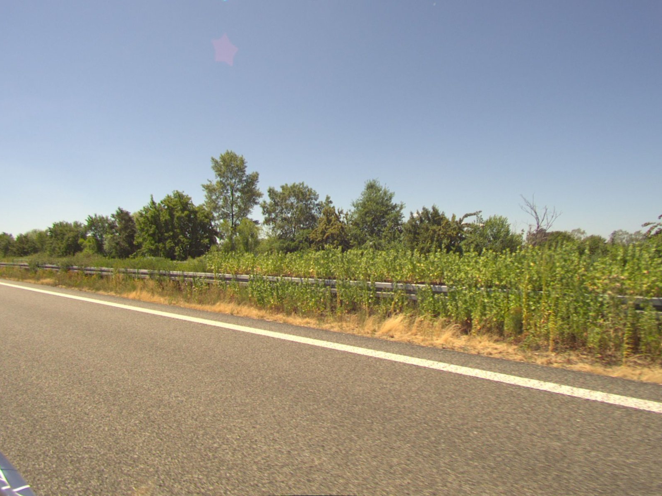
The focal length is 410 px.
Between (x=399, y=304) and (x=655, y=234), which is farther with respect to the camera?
(x=655, y=234)

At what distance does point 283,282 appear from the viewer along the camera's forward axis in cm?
948

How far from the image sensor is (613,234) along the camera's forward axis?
25931 millimetres

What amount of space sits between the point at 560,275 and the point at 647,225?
24.5 metres

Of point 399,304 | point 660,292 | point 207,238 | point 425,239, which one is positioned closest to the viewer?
point 660,292

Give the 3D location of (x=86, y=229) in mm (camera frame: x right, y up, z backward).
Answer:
(-42948, 3211, -70772)

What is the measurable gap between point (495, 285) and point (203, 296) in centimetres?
791

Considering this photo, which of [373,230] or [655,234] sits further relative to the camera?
[373,230]

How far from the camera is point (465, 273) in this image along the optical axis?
25.3 feet

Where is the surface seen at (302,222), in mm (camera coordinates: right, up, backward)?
(-3013, 2546, -43155)

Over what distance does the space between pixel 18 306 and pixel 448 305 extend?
1164 cm

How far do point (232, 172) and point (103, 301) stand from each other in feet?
152

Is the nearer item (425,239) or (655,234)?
(655,234)

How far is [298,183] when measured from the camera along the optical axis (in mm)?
45256

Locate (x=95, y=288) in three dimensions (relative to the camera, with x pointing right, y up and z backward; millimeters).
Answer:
(-9287, -1548, -15925)

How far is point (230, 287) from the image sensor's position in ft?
38.0

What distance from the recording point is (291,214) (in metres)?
49.4

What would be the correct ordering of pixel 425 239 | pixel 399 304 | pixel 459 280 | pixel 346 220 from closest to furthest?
pixel 459 280
pixel 399 304
pixel 425 239
pixel 346 220

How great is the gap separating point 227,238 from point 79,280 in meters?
30.5

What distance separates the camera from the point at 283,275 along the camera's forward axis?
1106 centimetres

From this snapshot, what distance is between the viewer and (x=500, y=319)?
6.65 metres

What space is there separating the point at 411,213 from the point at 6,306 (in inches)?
1074

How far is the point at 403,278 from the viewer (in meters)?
8.39
